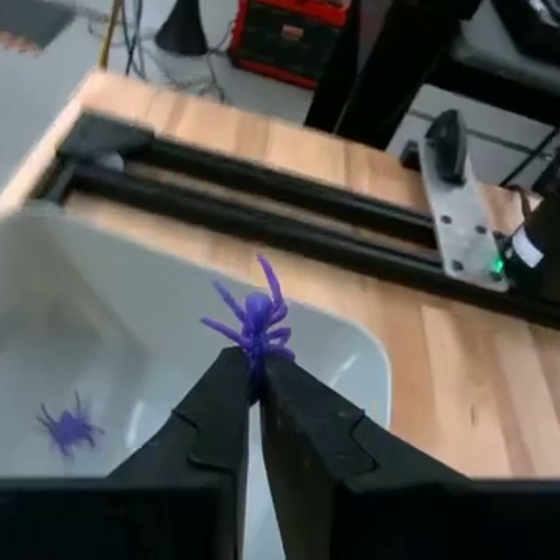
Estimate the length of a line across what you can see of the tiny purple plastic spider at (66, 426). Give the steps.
True size: about 2.0 cm
Edges: (51, 436), (86, 413)
Size in pixels = sqrt((86 - 51)^2 + (436 - 413)^2) = 42 px
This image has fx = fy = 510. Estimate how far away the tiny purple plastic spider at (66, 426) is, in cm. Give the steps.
Distance from the camera = focal length * true size / size in pixels = 510 * 2.0 / 42 = 24.3 cm
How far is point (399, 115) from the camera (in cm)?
64.5
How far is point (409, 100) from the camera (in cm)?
63.0
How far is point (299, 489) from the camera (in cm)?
7.4
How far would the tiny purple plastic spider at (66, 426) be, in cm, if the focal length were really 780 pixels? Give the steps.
Distance from the camera = focal length * true size / size in pixels = 780 * 2.0 / 42 = 37.1 cm
